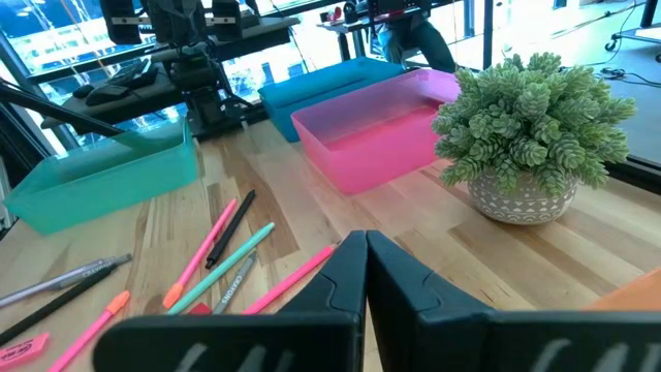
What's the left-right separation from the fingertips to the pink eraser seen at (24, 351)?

29.5 centimeters left to line up with the pink eraser seen at (24, 351).

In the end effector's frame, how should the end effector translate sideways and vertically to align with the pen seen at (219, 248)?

The in-plane displacement from the gripper axis to the pen seen at (219, 248) amounts to 14.4 centimeters left and 14.2 centimeters down.

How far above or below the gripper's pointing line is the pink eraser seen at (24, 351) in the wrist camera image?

You need 19.1 centimeters down.

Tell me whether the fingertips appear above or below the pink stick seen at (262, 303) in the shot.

The fingertips appear above the pink stick seen at (262, 303) in the shot.

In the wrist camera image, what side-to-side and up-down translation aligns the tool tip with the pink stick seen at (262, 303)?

I'd say 7.7 centimeters left and 14.7 centimeters down.

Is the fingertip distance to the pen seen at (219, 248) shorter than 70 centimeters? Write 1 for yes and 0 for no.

1

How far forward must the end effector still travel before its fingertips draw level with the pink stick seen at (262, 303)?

It's 14.7 centimeters.

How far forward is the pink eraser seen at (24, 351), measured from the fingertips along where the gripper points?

About 13.3 centimeters along the axis.

